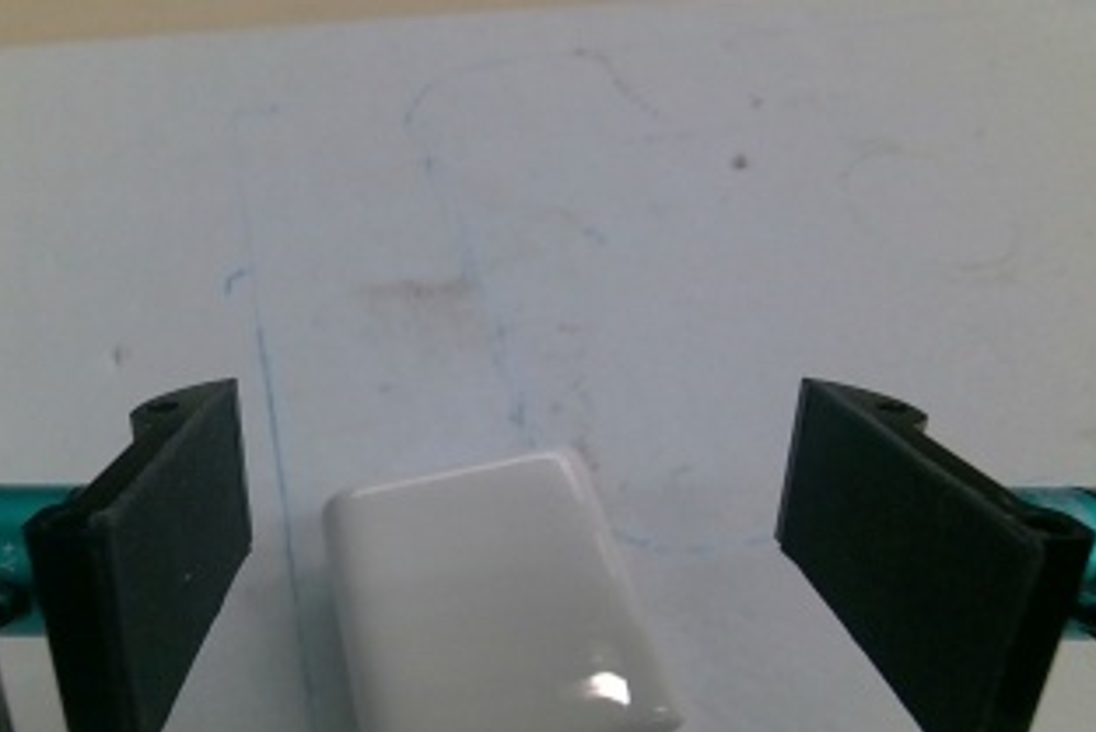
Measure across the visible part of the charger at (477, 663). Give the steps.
True size ≈ 4.5 cm
Endpoints: (350, 689), (642, 631)
Size in pixels = √((642 - 350)² + (689 - 631)²) = 298 px
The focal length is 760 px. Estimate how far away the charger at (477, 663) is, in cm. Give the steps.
Distance = focal length · true size / size in pixels = 760 · 4.5 / 298 = 11.5 cm
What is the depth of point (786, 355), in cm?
18.5
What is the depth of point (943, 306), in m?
0.197
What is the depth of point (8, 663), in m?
0.124
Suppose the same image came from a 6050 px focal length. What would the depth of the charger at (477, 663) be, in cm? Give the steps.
Distance = focal length · true size / size in pixels = 6050 · 4.5 / 298 = 91.4 cm
